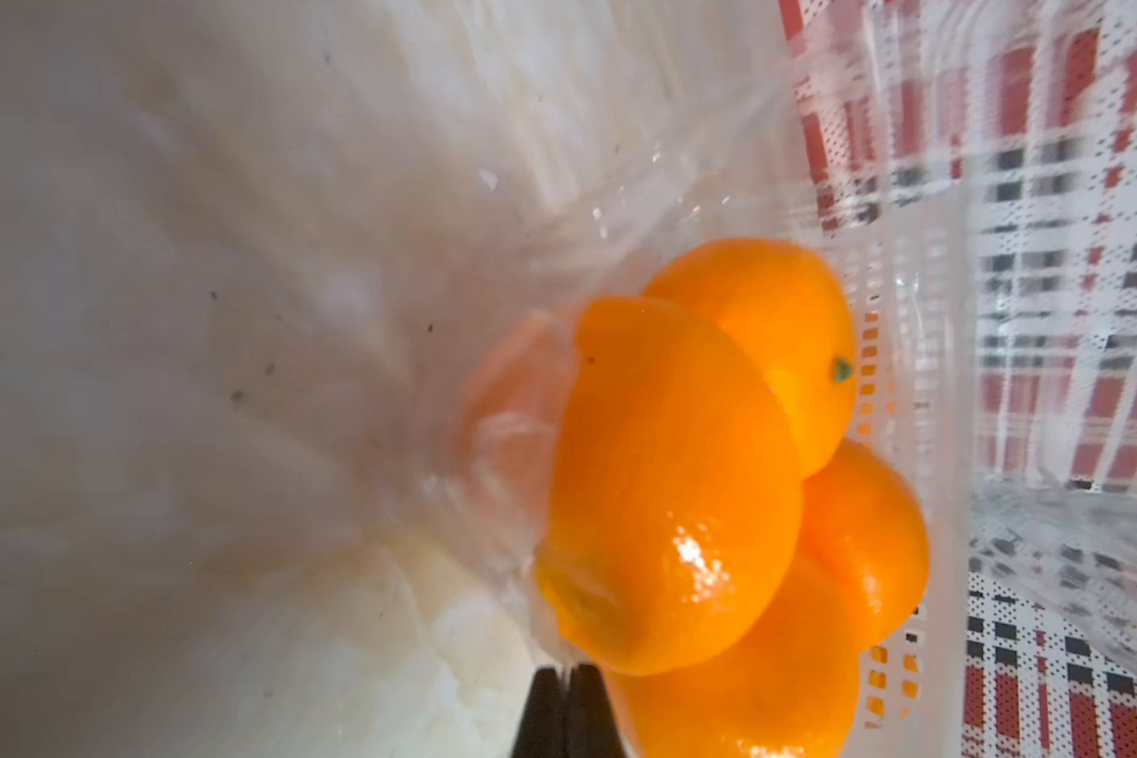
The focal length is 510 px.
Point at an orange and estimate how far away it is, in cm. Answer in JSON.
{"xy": [764, 289], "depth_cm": 14.1}
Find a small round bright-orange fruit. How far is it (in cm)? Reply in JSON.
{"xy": [734, 725], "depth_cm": 12.6}
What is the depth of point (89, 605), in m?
0.08
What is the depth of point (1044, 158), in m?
0.41
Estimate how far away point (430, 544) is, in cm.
12.5
